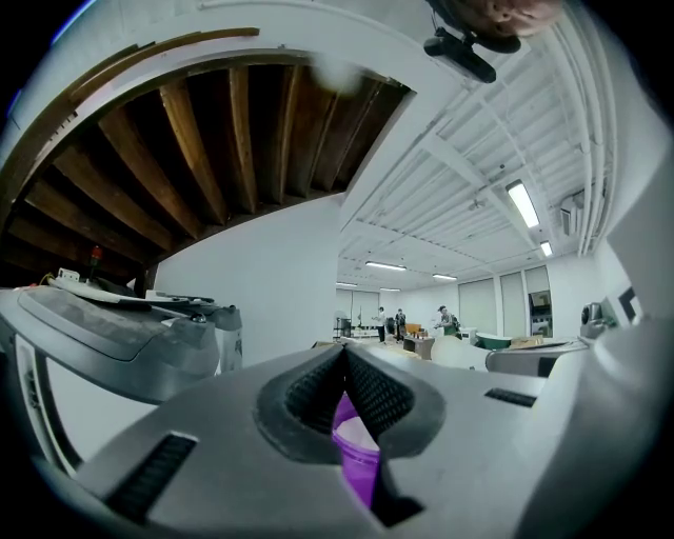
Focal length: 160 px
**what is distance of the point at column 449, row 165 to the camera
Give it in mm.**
1141 mm or so.

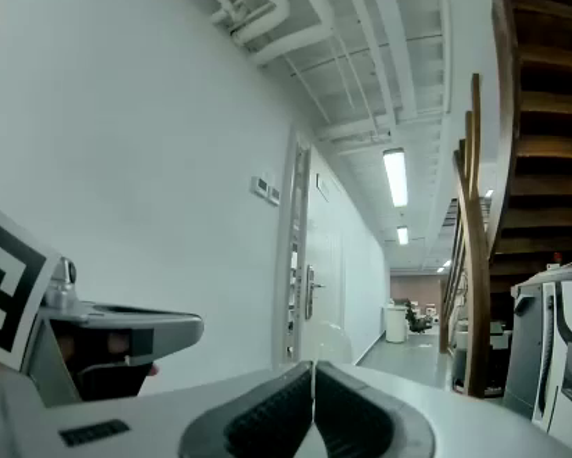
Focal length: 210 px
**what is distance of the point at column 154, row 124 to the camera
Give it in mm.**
671 mm or so.

